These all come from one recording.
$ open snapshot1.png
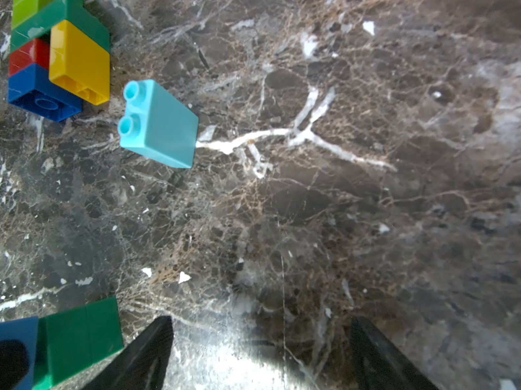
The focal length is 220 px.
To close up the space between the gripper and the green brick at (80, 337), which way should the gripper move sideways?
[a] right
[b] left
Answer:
[b] left
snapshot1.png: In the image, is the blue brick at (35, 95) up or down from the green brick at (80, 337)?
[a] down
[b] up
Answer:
[b] up
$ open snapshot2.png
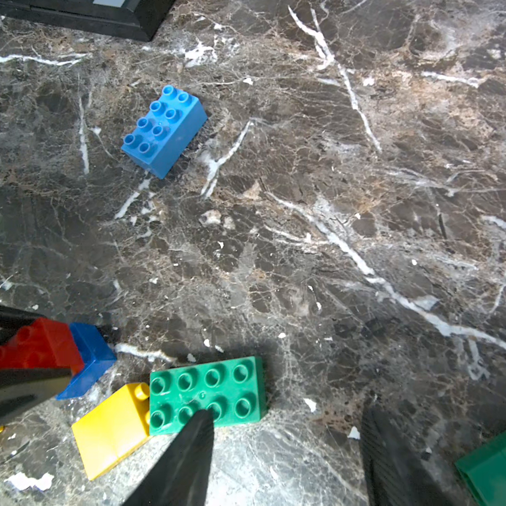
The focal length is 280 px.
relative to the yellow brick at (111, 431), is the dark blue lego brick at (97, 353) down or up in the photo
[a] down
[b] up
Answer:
[b] up
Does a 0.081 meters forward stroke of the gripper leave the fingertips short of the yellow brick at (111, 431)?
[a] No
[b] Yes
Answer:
[a] No
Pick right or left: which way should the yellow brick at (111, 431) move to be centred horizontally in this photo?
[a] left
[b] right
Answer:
[b] right
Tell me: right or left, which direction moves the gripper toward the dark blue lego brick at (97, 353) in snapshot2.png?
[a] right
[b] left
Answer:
[b] left
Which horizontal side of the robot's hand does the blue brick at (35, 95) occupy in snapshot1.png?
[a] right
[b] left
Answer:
[b] left
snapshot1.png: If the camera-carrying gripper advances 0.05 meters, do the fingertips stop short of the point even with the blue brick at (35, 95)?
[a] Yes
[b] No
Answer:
[a] Yes
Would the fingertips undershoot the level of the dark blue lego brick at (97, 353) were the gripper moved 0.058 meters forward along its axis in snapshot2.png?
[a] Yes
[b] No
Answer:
[a] Yes
